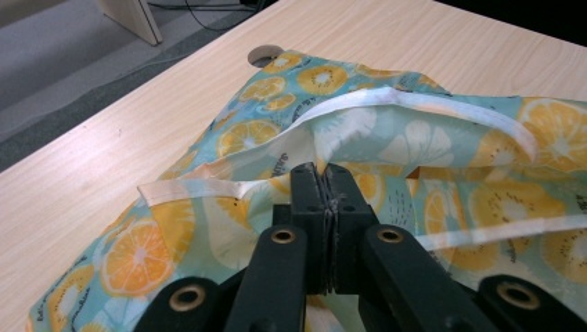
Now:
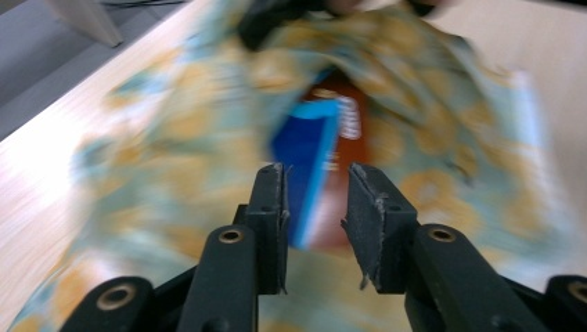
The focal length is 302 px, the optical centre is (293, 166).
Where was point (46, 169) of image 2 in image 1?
[114, 160]
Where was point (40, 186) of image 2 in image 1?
[109, 176]
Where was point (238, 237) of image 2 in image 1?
on the gripper
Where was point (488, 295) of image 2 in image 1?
on the gripper
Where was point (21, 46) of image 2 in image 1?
[68, 35]
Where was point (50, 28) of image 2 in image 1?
[97, 21]
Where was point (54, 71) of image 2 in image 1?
[95, 61]
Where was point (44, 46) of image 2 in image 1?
[90, 37]
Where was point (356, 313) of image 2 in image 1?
out of view
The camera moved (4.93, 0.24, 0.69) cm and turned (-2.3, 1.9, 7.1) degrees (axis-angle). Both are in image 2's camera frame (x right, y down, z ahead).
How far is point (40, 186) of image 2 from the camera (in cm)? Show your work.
In image 1: (109, 176)
Lens distortion: small
Without the rotation = (109, 176) rotated by (2.3, -1.9, -7.1) degrees = (97, 188)
Disparity in x = 97 - 40 = 57 px
Pixels from centre = 97 - 293 = -196 px
Depth = (focal length × move right - pixels from centre × move ahead) / disparity = (302 × 4.93 - (-196) × 0.69) / 57 = (1488.86 - (-135.24)) / 57 = 1624.1 / 57 = 28.5 cm
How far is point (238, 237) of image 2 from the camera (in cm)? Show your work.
In image 1: it moves with the camera, so can't triangulate
Estimated depth ≈ 7.0 cm
